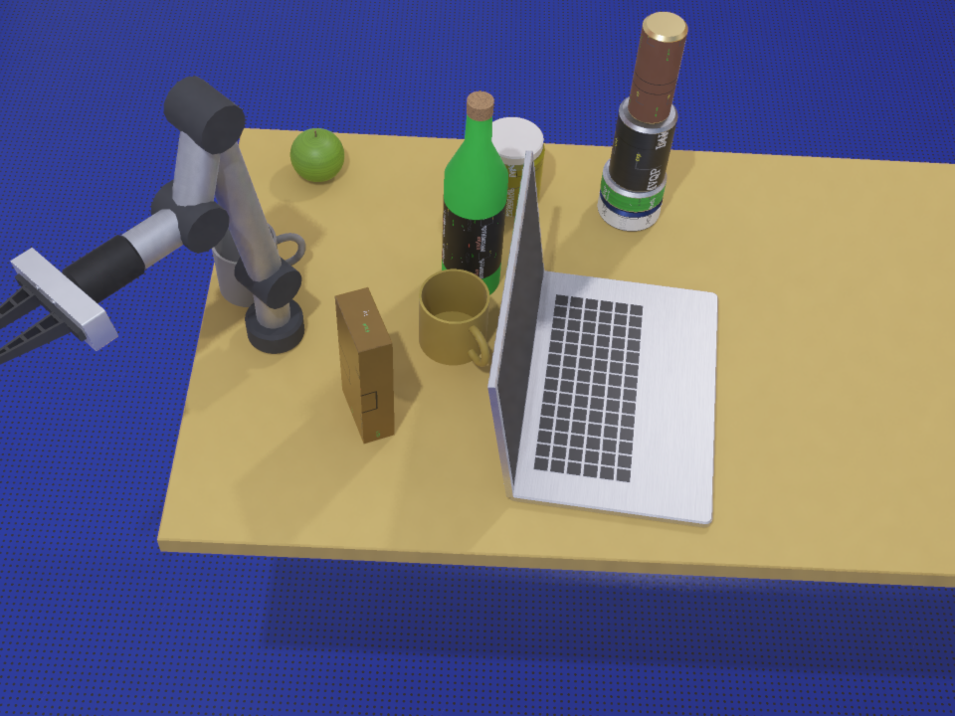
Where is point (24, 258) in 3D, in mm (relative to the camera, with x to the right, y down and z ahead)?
(-450, -99, 1241)

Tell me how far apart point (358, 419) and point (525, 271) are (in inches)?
10.10

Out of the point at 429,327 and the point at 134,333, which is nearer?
the point at 429,327

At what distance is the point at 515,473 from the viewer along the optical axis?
4.676 feet

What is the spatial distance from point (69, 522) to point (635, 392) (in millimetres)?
1192

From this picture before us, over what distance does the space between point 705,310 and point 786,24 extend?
1.810m

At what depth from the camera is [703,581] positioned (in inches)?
86.81

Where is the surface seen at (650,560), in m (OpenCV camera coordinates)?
(0.191, 0.224, 1.384)

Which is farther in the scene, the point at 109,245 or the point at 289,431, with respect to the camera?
the point at 289,431

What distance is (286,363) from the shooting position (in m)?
1.524

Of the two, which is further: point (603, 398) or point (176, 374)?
point (176, 374)

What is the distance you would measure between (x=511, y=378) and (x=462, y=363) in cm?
18.5

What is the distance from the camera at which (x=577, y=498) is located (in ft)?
4.636

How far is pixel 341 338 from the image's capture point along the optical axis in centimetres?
139.8

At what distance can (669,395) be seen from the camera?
4.936 ft

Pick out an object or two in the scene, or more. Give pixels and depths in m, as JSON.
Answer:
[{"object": "bottle", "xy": [476, 198], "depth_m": 1.447}, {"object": "laptop", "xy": [602, 387], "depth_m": 1.506}]

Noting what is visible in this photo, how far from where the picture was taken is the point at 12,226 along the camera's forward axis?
8.650ft

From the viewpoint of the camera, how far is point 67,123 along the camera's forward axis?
2827mm
